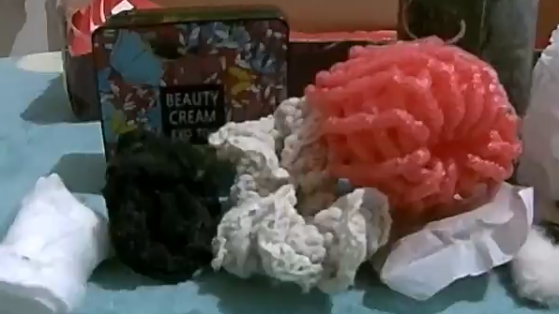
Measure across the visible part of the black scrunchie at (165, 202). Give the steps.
True size ≈ 4.0 cm
Opposite edges: (141, 274), (178, 137)
Size in pixels = sqrt((178 - 141)^2 + (274 - 137)^2) = 142 px
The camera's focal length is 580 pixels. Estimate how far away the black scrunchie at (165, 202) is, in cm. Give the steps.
Distance = focal length * true size / size in pixels = 580 * 4.0 / 142 = 16.3 cm
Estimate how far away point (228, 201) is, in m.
0.16
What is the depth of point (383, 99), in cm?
13.9
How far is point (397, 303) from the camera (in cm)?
14.9
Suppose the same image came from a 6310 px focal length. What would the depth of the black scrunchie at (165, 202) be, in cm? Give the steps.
Distance = focal length * true size / size in pixels = 6310 * 4.0 / 142 = 177.7 cm
